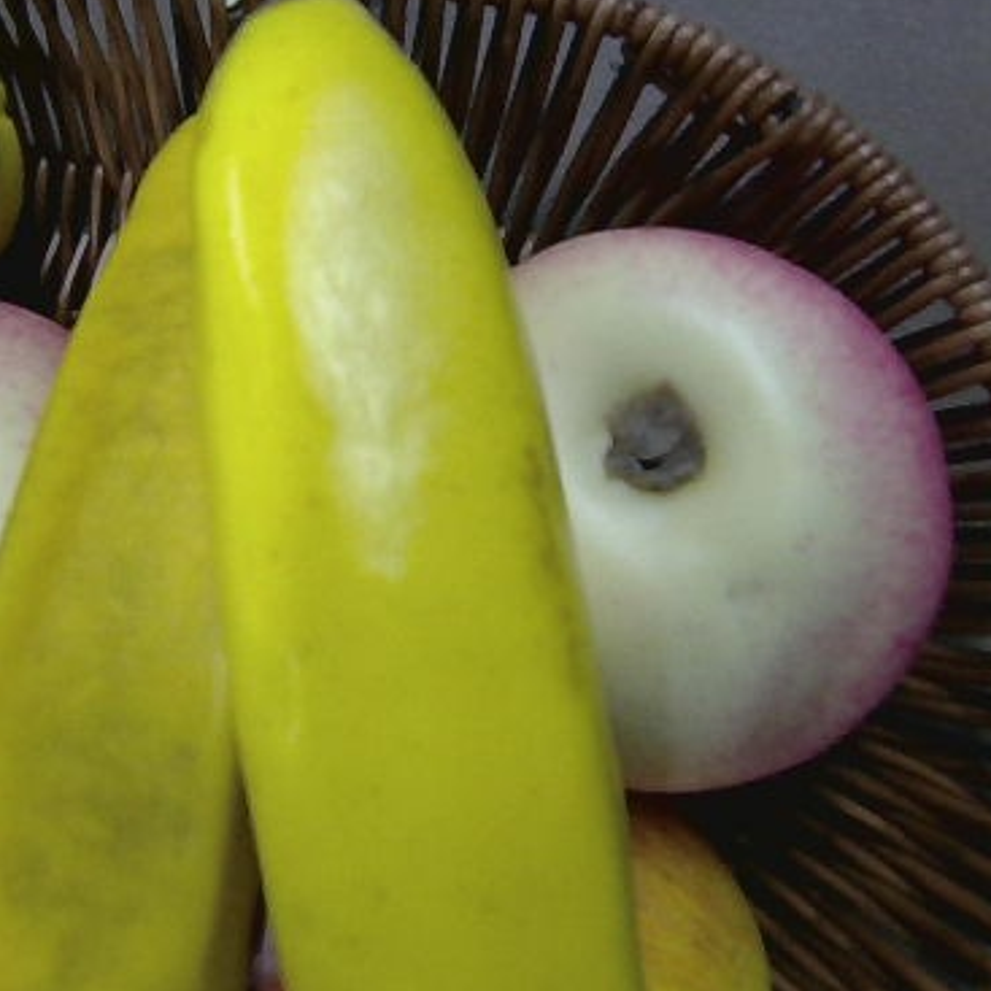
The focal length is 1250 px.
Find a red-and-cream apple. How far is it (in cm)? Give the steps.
Position in the image: (749, 444)
Edge pixels: (698, 233), (815, 752)
Span in pixels = sqrt((815 - 698)**2 + (752 - 233)**2) = 532 px
Real span ~ 7.1 cm
Distance from the camera = focal length * real span / span in pixels = 1250 * 7.1 / 532 = 16.7 cm
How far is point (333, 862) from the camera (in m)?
0.12
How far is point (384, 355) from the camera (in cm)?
11.9
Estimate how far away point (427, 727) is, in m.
0.11
